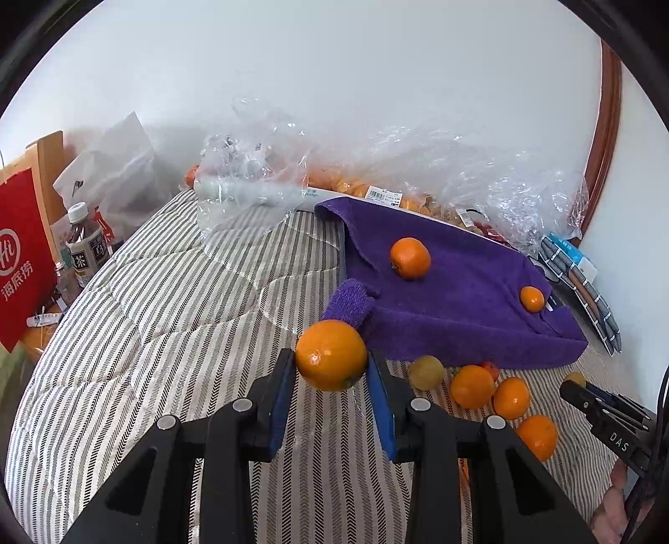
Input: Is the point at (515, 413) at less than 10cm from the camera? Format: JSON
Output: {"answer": false}
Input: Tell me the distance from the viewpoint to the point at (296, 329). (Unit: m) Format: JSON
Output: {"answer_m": 0.187}
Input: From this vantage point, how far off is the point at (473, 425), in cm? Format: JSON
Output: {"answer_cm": 6.7}
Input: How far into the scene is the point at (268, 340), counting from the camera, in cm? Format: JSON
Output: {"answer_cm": 17.4}
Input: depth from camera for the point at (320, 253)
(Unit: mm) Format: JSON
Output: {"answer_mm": 273}
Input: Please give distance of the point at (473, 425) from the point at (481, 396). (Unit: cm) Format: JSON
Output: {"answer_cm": 9.9}
